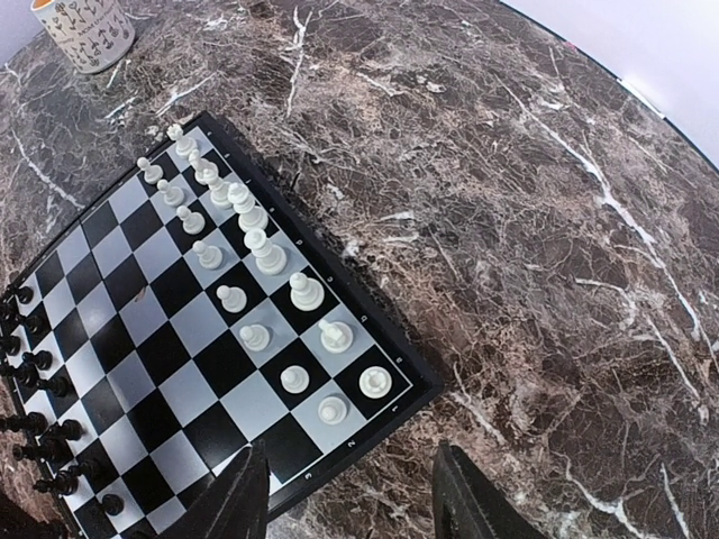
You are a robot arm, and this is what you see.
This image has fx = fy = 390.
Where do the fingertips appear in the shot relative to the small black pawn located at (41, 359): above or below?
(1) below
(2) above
1

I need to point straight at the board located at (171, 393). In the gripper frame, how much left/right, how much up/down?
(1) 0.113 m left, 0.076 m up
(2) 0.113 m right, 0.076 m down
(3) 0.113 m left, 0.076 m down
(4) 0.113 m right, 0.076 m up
3

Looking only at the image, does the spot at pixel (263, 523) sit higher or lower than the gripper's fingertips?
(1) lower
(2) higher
1

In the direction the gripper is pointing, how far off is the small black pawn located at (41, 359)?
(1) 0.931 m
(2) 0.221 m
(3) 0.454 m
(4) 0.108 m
4

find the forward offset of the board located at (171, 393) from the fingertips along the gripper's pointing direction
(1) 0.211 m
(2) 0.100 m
2

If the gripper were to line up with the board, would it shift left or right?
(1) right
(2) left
2

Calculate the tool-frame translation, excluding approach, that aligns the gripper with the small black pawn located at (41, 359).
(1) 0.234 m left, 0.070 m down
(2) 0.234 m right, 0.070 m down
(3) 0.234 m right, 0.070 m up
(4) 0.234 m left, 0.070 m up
1

